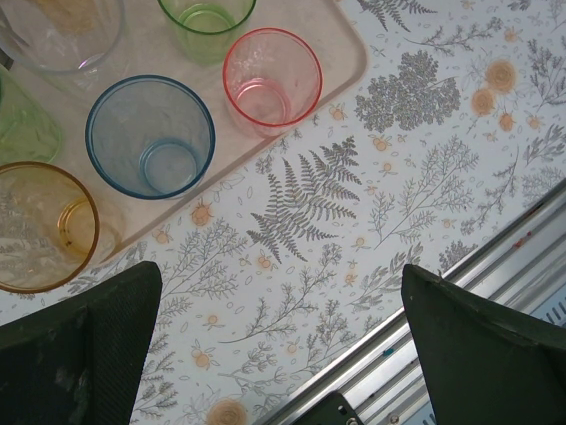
Out of the spot at pixel column 47, row 128 and the spot at pixel column 410, row 383, closest to the camera is the spot at pixel column 47, row 128.
With the spot at pixel column 298, row 102 set to zero depth, the spot at pixel column 551, row 67 sits at 4.2 in.
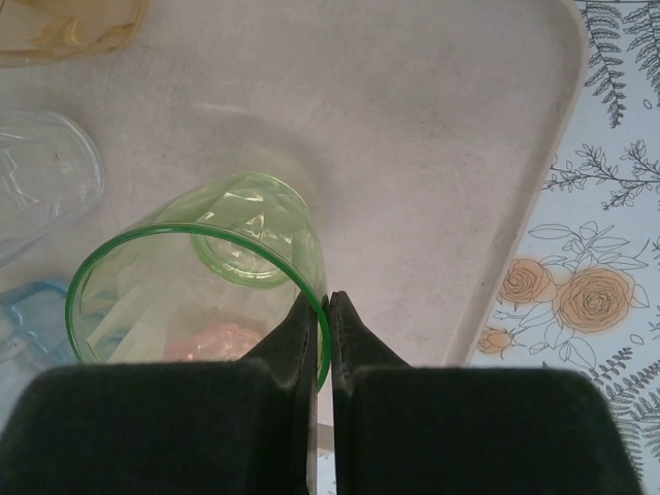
With the spot at pixel column 623, row 50 set to zero depth, the spot at pixel column 532, row 350 sits at 2.2 in.
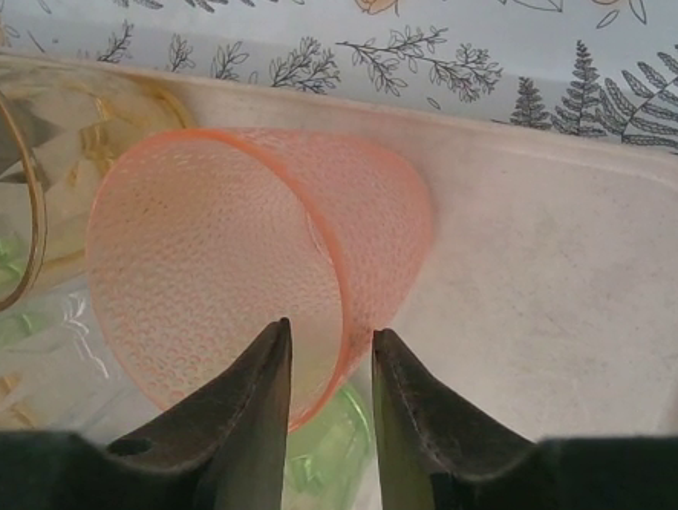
With the spot at pixel column 646, row 342 set to zero depth, the spot at pixel column 49, row 55 sits at 3.3 in.
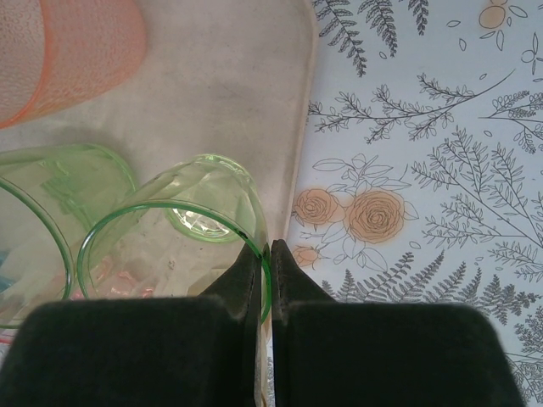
With the spot at pixel column 338, row 316 set to zero depth, the spot at pixel column 460, row 209 sits at 7.3 in.
